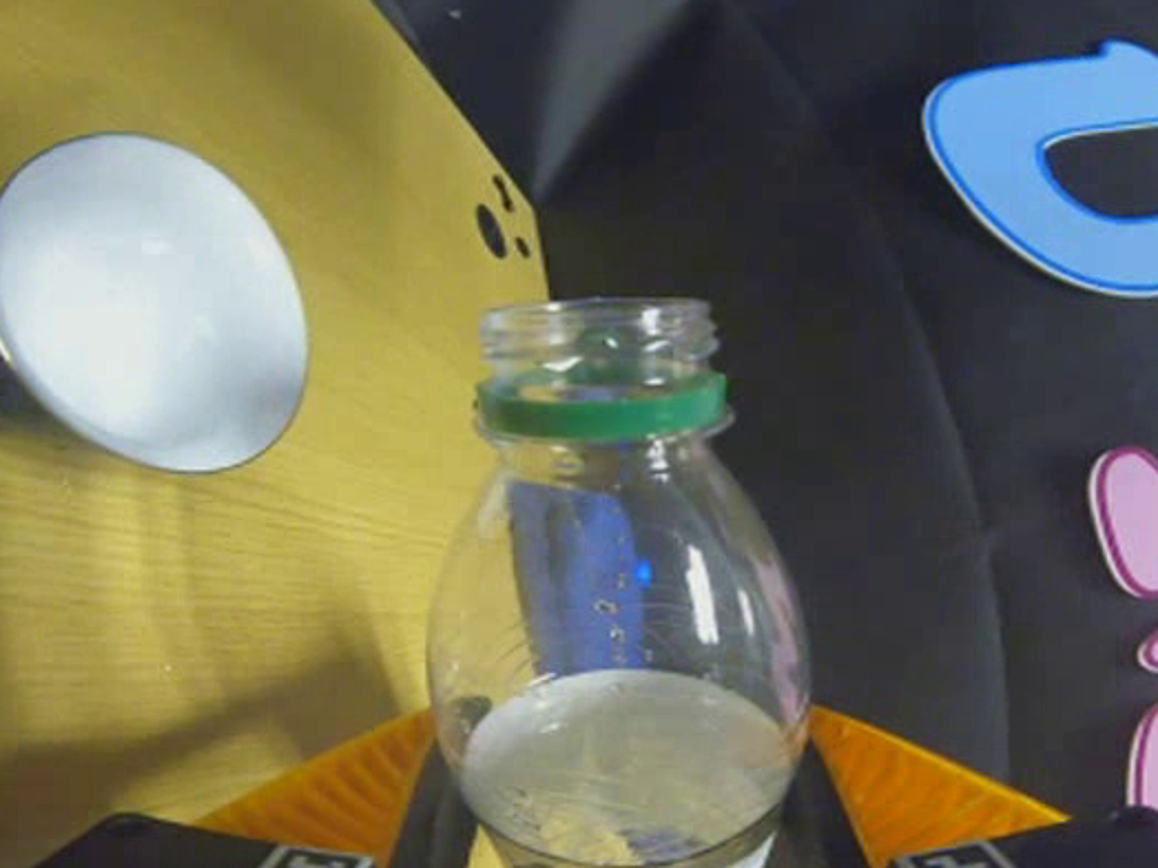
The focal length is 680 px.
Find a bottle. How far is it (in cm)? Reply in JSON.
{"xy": [614, 656], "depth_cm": 9.2}
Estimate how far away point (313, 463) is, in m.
0.20
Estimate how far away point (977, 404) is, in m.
0.40
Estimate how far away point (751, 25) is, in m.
0.43
